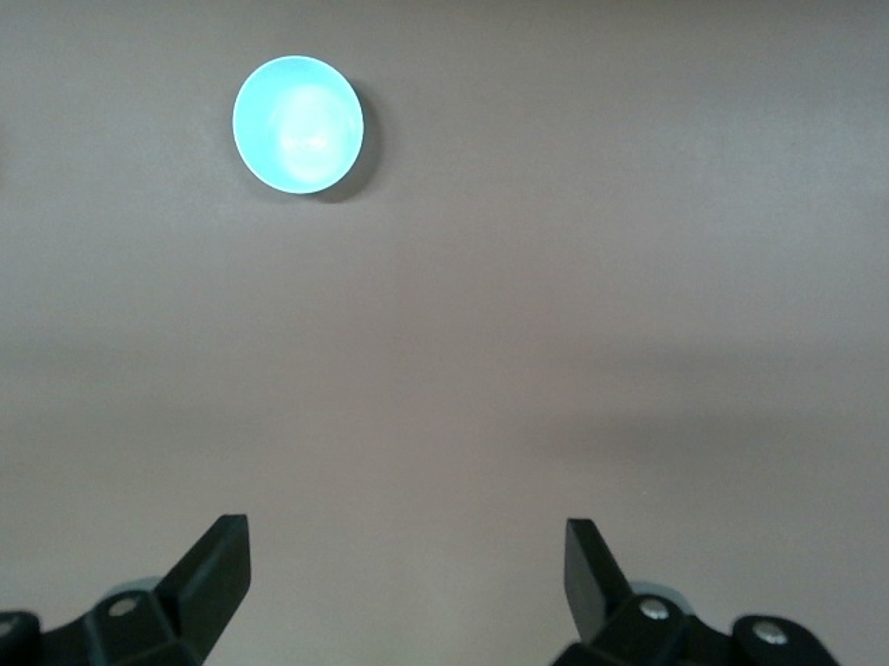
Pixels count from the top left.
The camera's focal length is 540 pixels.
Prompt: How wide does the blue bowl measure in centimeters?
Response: Probably around 12.1 cm.

